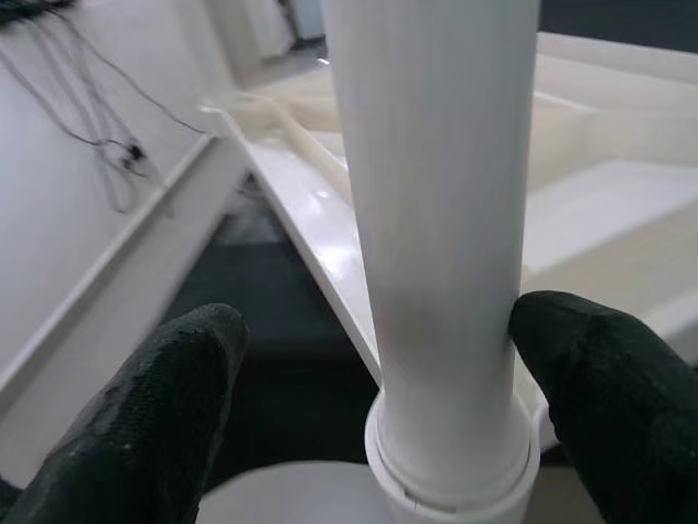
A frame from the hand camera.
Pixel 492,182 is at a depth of 3.2 inches.
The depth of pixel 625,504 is 2.6 inches.
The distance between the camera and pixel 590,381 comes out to 2.8 inches.
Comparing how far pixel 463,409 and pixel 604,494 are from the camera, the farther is pixel 463,409.
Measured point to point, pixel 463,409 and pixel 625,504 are 1.5 inches apart.
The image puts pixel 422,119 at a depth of 2.9 inches.
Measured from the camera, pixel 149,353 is 2.9 inches away.
